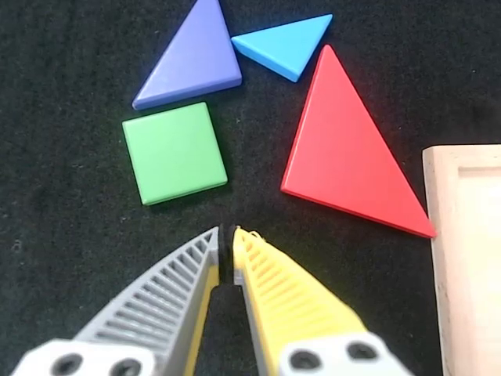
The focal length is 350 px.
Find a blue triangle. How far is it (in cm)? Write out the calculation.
Position in the image: (283, 44)
Opposite edges: (281, 25), (294, 81)
Size in the image = sqrt((294 - 281)^2 + (81 - 25)^2) = 57 px
True size: about 2.7 cm
Depth = focal length * true size / size in the image = 350 * 2.7 / 57 = 16.6 cm
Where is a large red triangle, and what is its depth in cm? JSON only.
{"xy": [348, 153], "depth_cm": 16.3}
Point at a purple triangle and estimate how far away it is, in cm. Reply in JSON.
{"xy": [193, 59], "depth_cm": 16.3}
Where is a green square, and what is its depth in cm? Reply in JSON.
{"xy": [174, 153], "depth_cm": 15.7}
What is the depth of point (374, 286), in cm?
16.0
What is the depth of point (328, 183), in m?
0.160
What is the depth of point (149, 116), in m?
0.159
